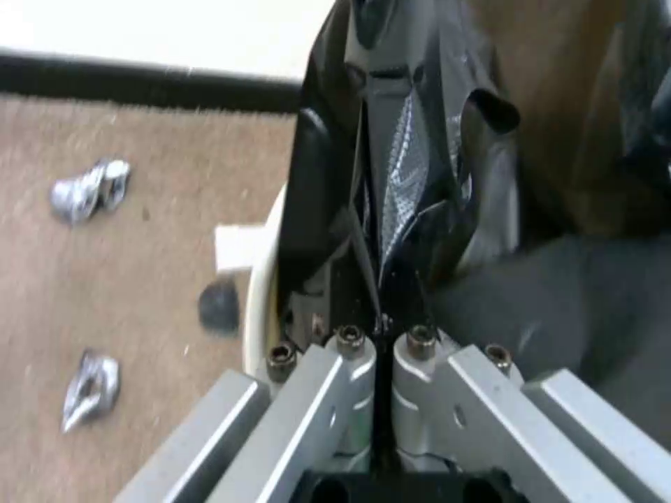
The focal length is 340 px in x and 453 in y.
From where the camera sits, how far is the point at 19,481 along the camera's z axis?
1.094ft

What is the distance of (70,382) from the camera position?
0.371 m

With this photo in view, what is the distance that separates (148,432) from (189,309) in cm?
11.5

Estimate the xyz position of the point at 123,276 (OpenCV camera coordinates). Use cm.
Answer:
(-26.4, 2.1, 42.3)

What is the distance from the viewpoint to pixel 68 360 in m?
0.377

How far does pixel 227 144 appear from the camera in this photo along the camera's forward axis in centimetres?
53.0

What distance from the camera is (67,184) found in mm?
435

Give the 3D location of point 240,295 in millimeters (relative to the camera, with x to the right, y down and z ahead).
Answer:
(-126, 42, 458)

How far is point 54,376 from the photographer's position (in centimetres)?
36.9

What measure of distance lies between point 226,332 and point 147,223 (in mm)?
156

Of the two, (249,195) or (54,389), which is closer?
(54,389)

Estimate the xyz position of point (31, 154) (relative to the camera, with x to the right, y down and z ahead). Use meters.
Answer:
(-0.395, -0.098, 0.439)

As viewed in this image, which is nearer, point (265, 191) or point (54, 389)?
point (54, 389)

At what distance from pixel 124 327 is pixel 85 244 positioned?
99 mm

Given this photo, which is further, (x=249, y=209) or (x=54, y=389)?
(x=249, y=209)

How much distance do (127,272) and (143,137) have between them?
161 mm

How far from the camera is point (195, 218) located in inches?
18.70

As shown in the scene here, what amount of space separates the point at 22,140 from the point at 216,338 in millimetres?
323

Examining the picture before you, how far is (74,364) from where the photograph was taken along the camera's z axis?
37.8 centimetres

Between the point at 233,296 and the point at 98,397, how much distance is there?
16.9 cm

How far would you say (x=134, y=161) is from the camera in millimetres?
477
